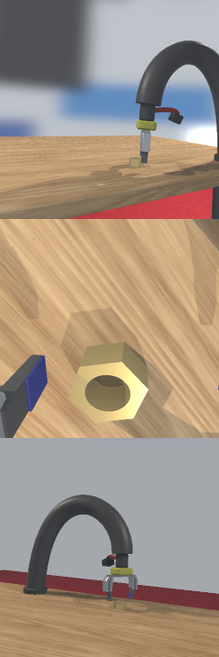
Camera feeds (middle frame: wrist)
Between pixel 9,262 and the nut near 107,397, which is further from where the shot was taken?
Of the nut near 107,397 and pixel 9,262, the more remote from the camera is the nut near 107,397.

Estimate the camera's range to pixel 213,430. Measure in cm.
In this image, the depth of pixel 213,430 is roughly 17.1 cm.

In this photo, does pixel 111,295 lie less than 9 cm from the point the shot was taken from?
No

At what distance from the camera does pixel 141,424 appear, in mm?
Along the camera's viewing axis, pixel 141,424 is 175 mm out.

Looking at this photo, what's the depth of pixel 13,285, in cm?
The distance between the lens and pixel 13,285 is 14.0 cm.

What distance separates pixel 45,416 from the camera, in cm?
From the viewpoint of this photo, pixel 45,416 is 18.0 cm away.

